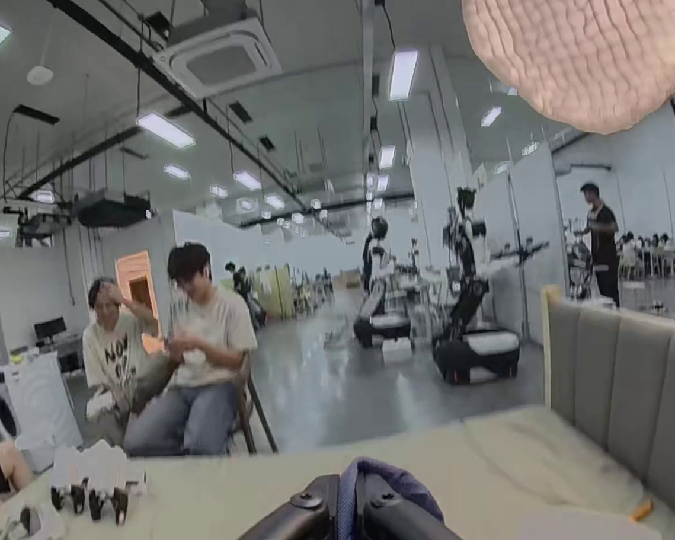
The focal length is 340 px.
Q1. What's the spatial distance between pixel 97,125 and pixel 243,235 (meters)? Just the number.
A1. 4.02

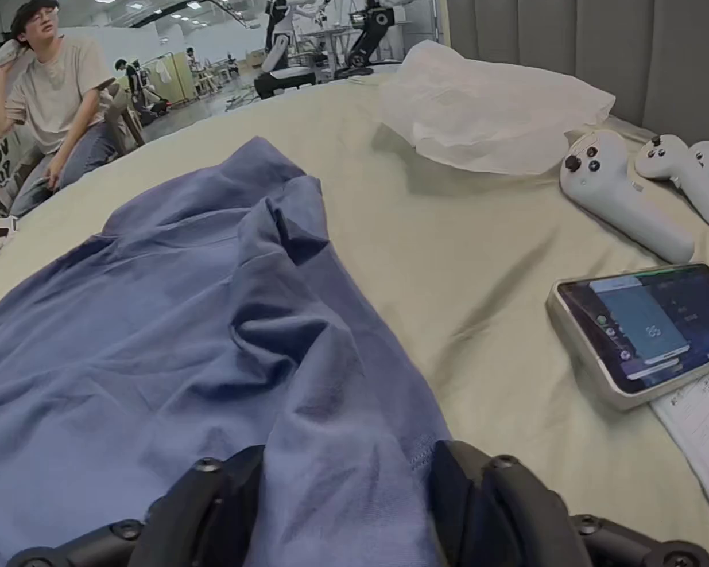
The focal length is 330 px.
Q2. What's the spatial distance between pixel 543,114 and pixel 556,504 (meters)? Just the number.
A2. 0.32

